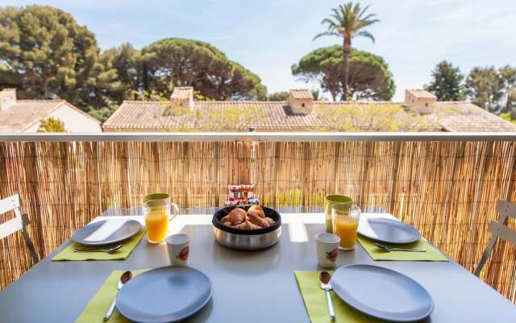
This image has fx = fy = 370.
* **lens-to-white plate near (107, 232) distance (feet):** 4
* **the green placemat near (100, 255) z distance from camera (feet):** 4
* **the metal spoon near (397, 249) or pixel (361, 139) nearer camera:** metal spoon near (397, 249)
